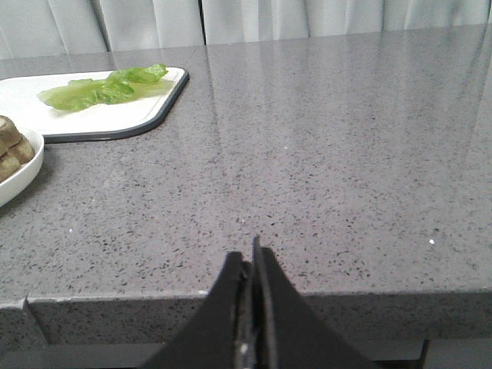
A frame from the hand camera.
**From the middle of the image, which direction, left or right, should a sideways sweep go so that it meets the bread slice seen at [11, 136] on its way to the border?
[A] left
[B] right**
A

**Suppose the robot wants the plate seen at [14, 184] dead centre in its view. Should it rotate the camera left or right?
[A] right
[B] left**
B

